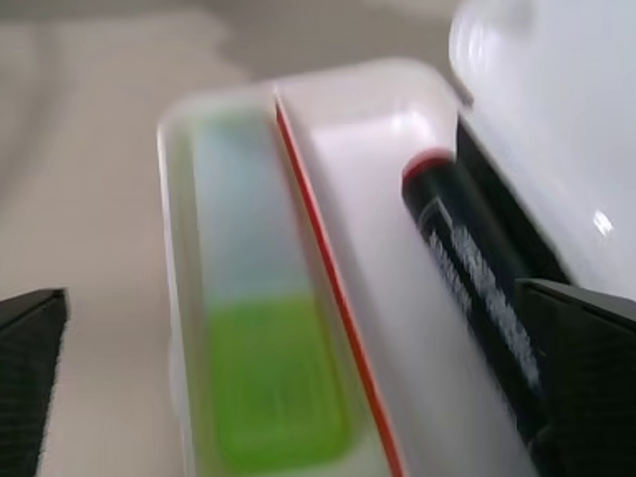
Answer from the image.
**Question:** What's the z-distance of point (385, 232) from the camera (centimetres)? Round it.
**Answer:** Approximately 18 centimetres.

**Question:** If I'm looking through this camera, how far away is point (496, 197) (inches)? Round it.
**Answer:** It's about 6 inches away.

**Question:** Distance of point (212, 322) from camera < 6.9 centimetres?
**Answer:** No.

